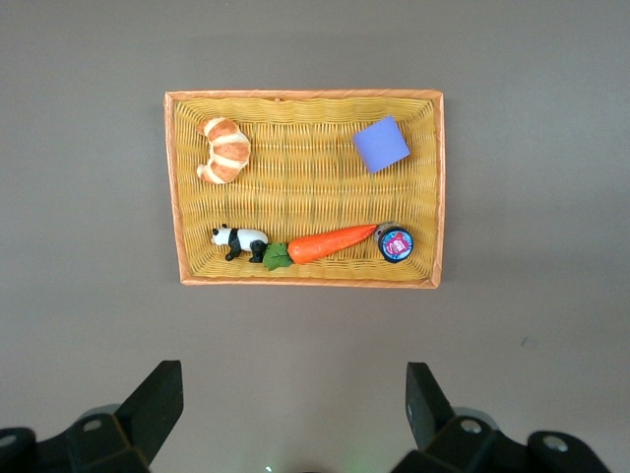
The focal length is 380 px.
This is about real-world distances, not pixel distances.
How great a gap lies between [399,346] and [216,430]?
0.368 meters

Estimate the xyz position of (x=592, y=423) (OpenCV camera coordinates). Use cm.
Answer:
(47.9, 31.9, 66.2)

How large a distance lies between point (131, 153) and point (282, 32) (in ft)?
1.009

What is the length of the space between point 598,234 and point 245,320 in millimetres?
597

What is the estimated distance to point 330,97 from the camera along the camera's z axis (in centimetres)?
53.5

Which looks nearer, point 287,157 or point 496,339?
point 287,157

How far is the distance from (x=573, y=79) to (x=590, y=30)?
0.230ft

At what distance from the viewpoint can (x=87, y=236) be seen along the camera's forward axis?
2.112 ft

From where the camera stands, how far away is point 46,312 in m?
0.669

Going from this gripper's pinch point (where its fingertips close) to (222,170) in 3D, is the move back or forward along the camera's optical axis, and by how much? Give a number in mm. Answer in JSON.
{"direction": "forward", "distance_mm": 406}

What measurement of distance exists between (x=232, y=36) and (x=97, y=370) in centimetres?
61.6

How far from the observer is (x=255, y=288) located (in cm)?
64.7

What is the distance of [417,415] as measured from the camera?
132mm

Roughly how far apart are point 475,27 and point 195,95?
0.428 metres

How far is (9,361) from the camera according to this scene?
687 mm

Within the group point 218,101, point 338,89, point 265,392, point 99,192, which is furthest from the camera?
point 265,392

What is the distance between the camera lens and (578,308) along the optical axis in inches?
24.83

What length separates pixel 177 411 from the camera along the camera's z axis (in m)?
0.148

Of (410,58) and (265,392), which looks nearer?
(410,58)

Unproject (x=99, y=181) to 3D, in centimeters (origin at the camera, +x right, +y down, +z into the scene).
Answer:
(-36.2, -9.8, 62.8)

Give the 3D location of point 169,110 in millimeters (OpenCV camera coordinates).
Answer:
(-214, -187, 546)

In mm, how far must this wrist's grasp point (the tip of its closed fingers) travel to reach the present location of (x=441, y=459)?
88

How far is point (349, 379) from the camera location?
66.7 cm

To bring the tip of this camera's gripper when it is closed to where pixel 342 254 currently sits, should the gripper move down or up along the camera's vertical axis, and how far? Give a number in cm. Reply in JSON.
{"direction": "up", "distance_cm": 4.0}

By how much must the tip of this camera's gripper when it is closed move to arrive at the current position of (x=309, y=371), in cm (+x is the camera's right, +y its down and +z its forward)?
(-0.5, 16.6, 50.3)

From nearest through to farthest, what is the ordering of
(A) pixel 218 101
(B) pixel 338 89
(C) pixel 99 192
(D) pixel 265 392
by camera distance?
(A) pixel 218 101, (B) pixel 338 89, (C) pixel 99 192, (D) pixel 265 392

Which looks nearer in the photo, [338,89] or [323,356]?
[338,89]
